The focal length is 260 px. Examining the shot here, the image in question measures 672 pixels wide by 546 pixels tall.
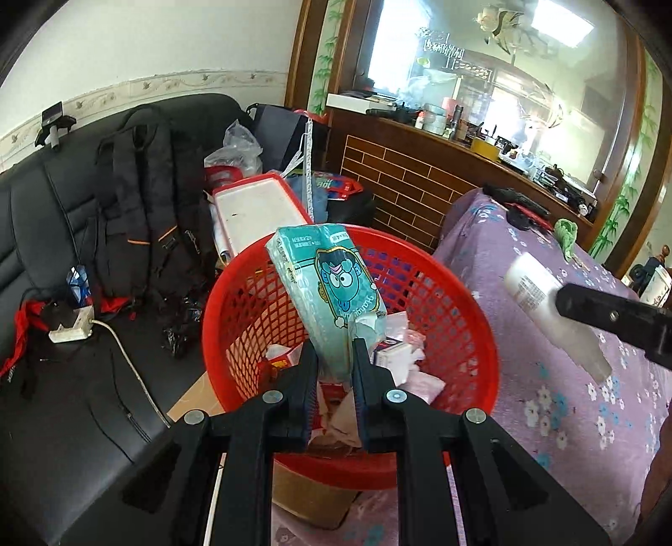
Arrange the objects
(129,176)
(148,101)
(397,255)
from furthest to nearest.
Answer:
(148,101)
(129,176)
(397,255)

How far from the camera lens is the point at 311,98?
3.644 ft

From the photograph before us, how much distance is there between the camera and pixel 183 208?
1.742 feet

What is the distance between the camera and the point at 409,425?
63 mm

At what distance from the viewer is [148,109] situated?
40.8 cm

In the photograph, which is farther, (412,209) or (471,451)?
(412,209)

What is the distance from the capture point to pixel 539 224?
0.495 m

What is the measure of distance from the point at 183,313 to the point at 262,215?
328 mm

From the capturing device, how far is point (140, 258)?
49.5 cm

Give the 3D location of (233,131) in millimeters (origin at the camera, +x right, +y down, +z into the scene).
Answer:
(-356, -522, 752)

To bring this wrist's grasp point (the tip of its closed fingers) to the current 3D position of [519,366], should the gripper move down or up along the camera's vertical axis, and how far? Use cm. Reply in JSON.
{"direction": "down", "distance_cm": 4.8}

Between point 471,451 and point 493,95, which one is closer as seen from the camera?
point 471,451

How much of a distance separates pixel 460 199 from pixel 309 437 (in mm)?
857

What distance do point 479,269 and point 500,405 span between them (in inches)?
7.89

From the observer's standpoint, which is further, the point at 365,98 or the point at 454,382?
the point at 365,98

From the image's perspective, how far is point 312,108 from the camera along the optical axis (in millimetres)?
1145

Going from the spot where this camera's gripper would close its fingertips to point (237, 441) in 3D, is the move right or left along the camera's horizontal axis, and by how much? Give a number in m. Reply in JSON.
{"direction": "left", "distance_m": 0.026}

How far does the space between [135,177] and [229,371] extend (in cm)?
58.5

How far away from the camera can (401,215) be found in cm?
101.9

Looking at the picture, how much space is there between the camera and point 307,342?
0.114 m

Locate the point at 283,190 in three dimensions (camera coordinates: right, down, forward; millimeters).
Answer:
(-148, -262, 717)

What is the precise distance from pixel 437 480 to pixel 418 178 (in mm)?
997

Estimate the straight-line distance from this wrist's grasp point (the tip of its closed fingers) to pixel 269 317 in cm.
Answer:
8.9

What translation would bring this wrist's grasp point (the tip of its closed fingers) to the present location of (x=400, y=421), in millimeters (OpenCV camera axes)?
(21, 9, -61)

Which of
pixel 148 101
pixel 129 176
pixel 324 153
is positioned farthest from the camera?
pixel 324 153

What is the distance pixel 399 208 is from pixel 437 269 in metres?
0.855

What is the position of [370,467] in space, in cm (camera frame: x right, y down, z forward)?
(1.8, 9.4, 10.4)
